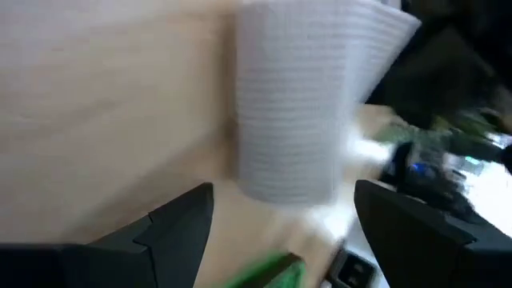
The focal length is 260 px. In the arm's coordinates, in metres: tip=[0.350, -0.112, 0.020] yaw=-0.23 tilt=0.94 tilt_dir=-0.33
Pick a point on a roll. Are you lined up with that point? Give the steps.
Roll: pixel (288, 105)
Spot straight below the gripper: (276, 189)
Offset right in the picture ≈ 0.001 m
Offset up in the picture ≈ 0.036 m
Picture right, in the arm's axes = (cos(yaw), sin(yaw)) = (cos(-0.23), sin(-0.23)) = (0.974, -0.228)
Picture up, in the arm's axes = (-sin(yaw), cos(yaw)) = (0.228, 0.974)
Move = offset right · picture right + offset up · picture up = 0.001 · (0.974, -0.228) + 0.036 · (0.228, 0.974) = (0.009, 0.035) m
Goal = tip + move = (0.350, -0.112) + (0.009, 0.035) = (0.359, -0.077) m
Length of the move = √(0.009² + 0.035²) = 0.036 m
Lined up (within 0.02 m)? 0.036 ≥ 0.02, so no
